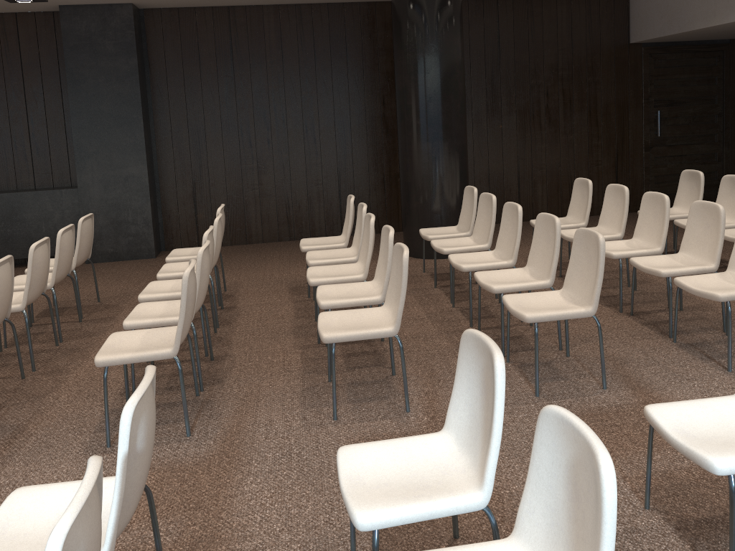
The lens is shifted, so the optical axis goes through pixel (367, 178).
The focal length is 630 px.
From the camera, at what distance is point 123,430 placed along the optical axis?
5.92 ft

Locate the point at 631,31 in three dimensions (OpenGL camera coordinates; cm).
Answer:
(376, 210, -896)

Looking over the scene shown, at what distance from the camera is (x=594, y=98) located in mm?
9018

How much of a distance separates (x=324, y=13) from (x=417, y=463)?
22.8 feet

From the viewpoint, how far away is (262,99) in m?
8.34

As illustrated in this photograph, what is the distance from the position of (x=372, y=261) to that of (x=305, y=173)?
6.32ft

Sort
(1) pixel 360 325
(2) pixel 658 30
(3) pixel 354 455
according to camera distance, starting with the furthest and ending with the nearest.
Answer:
(2) pixel 658 30
(1) pixel 360 325
(3) pixel 354 455

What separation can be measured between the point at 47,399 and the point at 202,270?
1.26 m

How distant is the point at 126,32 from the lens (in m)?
7.63

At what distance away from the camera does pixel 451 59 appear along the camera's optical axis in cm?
690

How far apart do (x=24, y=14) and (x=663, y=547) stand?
27.5ft

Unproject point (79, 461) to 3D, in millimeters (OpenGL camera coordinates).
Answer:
(-1470, -1446, -3209)

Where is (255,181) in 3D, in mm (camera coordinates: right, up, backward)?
(-1504, -37, -8422)

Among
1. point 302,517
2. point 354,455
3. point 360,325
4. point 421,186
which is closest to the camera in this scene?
point 354,455

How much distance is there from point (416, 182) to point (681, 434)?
488 centimetres

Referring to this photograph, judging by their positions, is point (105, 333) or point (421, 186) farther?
point (421, 186)

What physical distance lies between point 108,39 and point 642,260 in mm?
6372

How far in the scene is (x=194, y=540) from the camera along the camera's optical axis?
2.56 meters

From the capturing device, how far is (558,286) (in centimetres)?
578

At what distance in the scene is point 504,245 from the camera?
5.19 metres

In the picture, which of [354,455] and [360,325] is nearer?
[354,455]

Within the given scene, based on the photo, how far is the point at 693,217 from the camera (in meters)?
4.77
